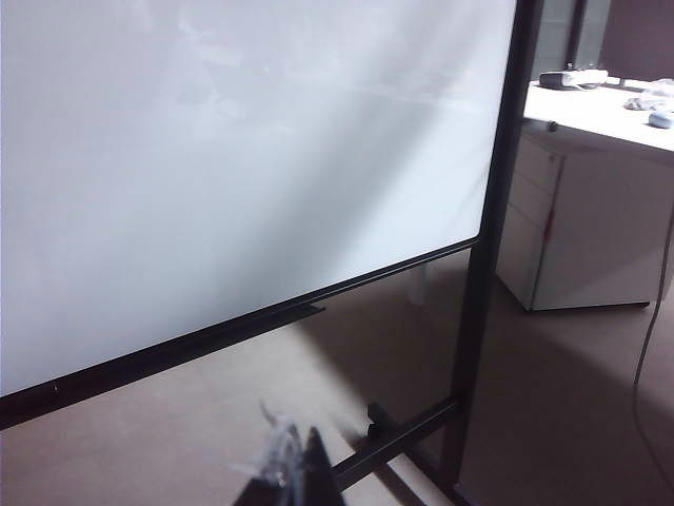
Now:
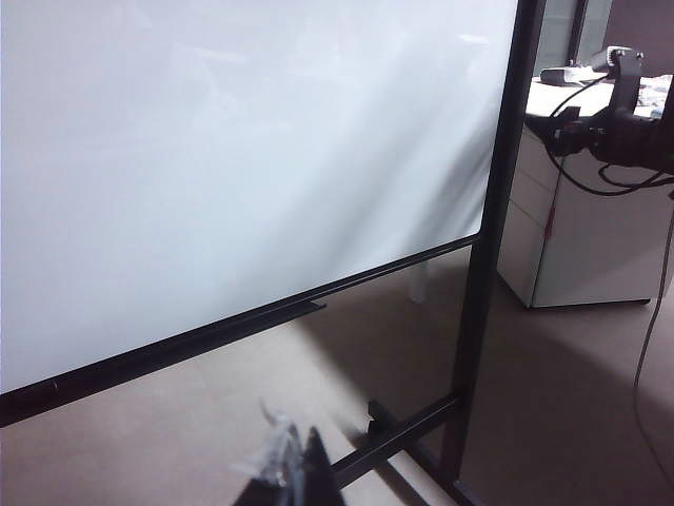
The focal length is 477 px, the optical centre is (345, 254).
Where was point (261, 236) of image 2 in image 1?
[261, 238]
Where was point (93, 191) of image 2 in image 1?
[94, 192]
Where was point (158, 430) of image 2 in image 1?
[157, 433]
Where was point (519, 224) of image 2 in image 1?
[519, 226]
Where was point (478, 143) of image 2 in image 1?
[477, 146]
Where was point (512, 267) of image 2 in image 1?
[511, 270]
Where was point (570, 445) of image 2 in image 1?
[569, 448]
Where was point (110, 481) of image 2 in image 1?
[109, 483]
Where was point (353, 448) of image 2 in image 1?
[353, 451]
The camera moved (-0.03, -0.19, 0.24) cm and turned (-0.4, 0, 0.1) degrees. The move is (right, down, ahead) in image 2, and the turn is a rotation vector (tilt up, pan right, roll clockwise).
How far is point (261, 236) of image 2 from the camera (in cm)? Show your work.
In image 1: (261, 238)
Lens distortion: small
Corrected for the turn = (261, 238) rotated by (0.4, 0, -0.1) degrees = (261, 235)
Disparity in y = 235 - 236 = -1 px, too small to triangulate
Depth by eye ≈ 51.9 cm
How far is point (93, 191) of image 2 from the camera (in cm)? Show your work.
In image 1: (94, 192)
Lens distortion: small
Corrected for the turn = (94, 192) rotated by (0.4, 0, -0.1) degrees = (94, 189)
Disparity in y = 189 - 191 = -2 px, too small to triangulate
Depth by eye ≈ 40.4 cm
